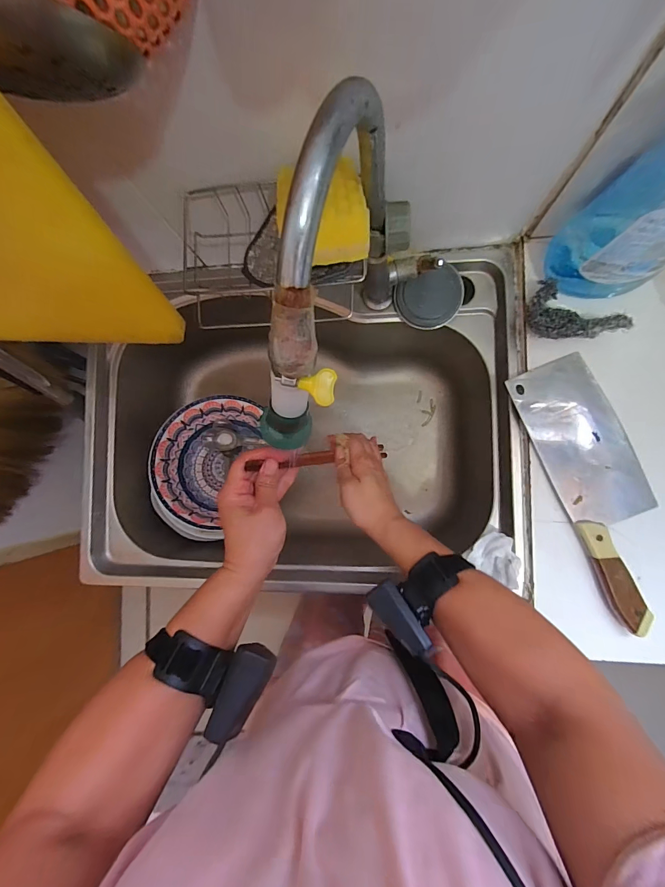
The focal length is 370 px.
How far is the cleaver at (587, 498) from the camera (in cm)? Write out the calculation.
Edges: (527, 370), (650, 628)
Physical size ≈ 31.9 cm
Size in pixels = √((650 − 527)² + (628 − 370)²) = 286 px
Depth = focal length × physical size / size in pixels = 370 × 31.9 / 286 = 41.3 cm
